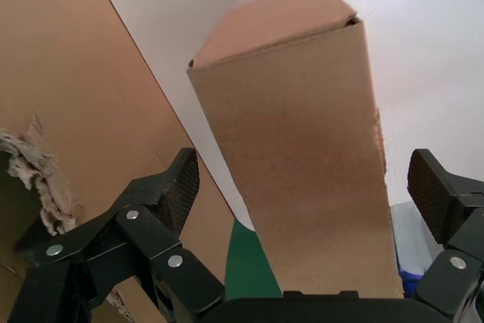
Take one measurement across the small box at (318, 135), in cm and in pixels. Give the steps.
Actual size ≈ 5.1 cm
Edge pixels: (222, 153), (380, 125)
Size in pixels = √((380 − 222)² + (153 − 125)²) = 160 px
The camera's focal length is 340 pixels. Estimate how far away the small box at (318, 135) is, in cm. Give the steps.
Distance = focal length × actual size / size in pixels = 340 × 5.1 / 160 = 10.8 cm
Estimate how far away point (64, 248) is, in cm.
9.4
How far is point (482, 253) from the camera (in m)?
0.087
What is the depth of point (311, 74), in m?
0.093
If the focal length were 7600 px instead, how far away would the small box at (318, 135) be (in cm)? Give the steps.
Distance = focal length × actual size / size in pixels = 7600 × 5.1 / 160 = 242.2 cm
